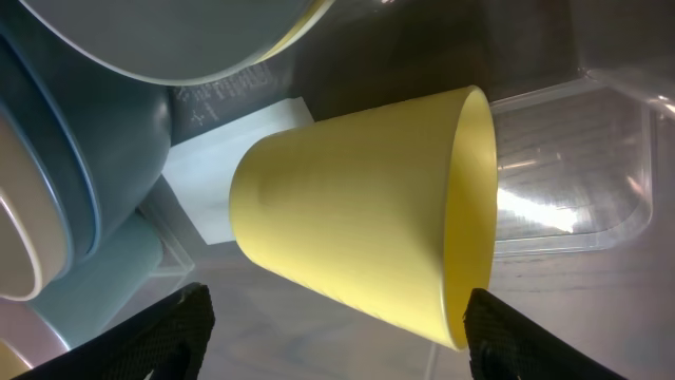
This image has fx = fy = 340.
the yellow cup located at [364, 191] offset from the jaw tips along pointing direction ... 1.1 cm
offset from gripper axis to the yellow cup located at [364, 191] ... right by 0.8 cm, up by 3.3 cm
